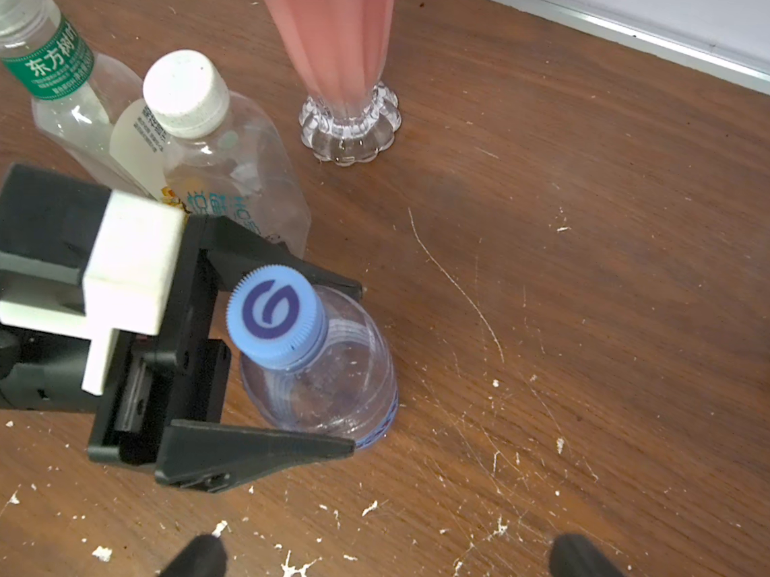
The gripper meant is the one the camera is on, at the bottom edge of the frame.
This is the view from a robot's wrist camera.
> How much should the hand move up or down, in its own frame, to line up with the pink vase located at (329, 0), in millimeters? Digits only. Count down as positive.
-117
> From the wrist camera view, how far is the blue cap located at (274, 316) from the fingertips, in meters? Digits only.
0.095
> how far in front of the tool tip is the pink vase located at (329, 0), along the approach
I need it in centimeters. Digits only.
24.3
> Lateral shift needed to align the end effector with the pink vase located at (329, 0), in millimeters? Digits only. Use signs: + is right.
-26
